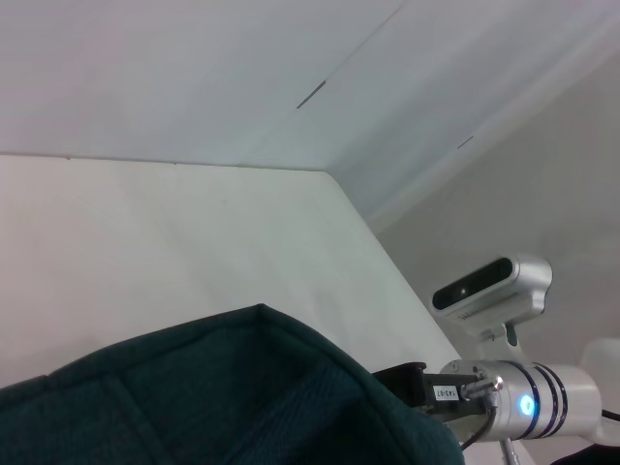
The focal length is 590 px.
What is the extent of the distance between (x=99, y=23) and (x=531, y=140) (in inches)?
48.11

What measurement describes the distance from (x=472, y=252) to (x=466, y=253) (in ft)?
0.05

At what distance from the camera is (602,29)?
104.9 cm

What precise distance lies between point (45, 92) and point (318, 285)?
0.36 meters

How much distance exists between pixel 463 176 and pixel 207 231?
40.43 inches

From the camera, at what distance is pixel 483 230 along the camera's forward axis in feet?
4.80

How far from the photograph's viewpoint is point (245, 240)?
0.61 meters

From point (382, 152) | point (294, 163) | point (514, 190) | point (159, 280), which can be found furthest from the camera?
point (514, 190)

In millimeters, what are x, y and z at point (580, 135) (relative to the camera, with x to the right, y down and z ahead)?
(630, -229, 1360)

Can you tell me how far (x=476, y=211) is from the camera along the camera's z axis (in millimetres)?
1463

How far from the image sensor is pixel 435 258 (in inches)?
59.64

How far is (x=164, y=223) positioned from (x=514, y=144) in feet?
3.61

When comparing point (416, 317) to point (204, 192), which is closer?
point (204, 192)

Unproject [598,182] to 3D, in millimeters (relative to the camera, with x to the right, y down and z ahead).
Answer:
(673, -121, 1367)

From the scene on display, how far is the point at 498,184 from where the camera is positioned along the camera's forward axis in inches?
56.57

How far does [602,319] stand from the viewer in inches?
56.12

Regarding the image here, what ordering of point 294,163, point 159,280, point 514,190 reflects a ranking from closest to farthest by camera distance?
1. point 159,280
2. point 294,163
3. point 514,190

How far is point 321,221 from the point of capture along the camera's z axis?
2.561 feet

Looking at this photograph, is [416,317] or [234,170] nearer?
[234,170]

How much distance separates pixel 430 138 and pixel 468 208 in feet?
1.54

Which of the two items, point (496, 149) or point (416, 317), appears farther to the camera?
point (496, 149)

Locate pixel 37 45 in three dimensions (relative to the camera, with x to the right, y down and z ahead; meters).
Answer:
(-0.161, -0.115, 0.359)

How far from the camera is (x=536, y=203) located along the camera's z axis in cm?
141.5
